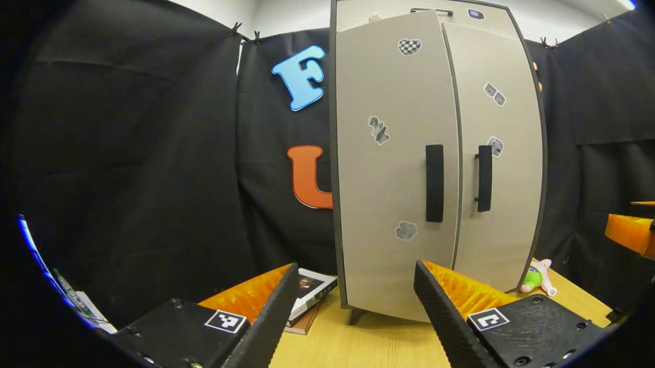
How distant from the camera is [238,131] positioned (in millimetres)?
990

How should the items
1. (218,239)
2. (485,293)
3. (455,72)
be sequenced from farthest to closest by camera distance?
1. (218,239)
2. (455,72)
3. (485,293)

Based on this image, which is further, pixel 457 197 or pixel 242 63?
pixel 242 63

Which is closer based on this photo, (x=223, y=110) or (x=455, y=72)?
(x=455, y=72)

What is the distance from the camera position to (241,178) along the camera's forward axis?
1014 mm

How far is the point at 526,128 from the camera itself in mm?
308

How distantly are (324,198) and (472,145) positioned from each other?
0.713 metres

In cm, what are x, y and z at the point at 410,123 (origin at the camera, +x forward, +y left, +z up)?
(34.4, -13.4, 11.3)

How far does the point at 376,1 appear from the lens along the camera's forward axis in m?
0.434

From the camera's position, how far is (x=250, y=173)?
101.0cm

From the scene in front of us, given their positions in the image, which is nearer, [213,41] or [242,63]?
[213,41]

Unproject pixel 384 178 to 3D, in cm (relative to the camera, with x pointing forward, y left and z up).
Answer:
(38.8, -9.9, 1.1)

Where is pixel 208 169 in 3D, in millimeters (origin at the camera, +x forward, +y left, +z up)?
(851, 490, 56)

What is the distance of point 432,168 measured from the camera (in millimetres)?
330

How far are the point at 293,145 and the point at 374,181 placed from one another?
2.159 ft

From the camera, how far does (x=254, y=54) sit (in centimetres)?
96.4

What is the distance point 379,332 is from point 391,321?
58 mm

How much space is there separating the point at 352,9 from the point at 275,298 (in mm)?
695

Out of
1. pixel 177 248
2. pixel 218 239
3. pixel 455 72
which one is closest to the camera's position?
pixel 455 72

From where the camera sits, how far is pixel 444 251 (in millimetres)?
340

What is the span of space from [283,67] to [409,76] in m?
0.841

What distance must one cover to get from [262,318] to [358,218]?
1.176 ft

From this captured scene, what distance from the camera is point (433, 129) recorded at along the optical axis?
323 mm
